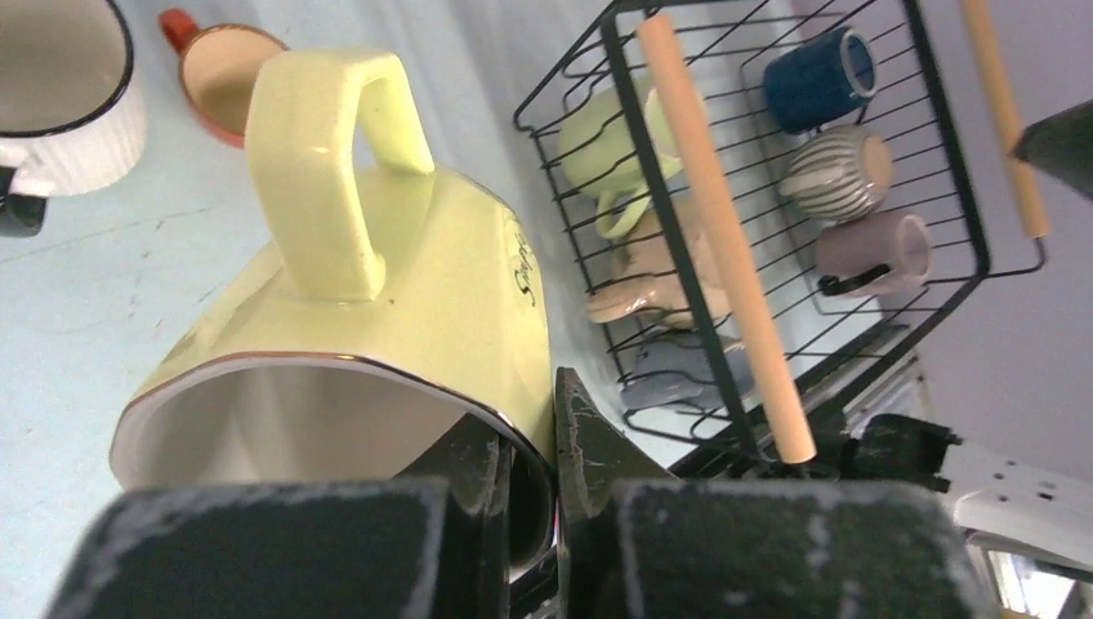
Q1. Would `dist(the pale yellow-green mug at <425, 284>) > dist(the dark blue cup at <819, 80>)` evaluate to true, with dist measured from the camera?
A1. no

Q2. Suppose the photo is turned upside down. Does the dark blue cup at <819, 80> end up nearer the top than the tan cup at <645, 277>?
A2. no

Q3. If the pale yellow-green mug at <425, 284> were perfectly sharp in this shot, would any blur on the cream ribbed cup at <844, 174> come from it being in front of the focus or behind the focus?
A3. behind the focus

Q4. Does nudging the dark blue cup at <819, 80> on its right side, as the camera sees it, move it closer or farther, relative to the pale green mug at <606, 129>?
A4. closer

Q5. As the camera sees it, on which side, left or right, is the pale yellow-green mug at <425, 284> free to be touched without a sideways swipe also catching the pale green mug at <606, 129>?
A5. left

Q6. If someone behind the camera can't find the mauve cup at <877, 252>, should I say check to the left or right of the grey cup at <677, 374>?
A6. right

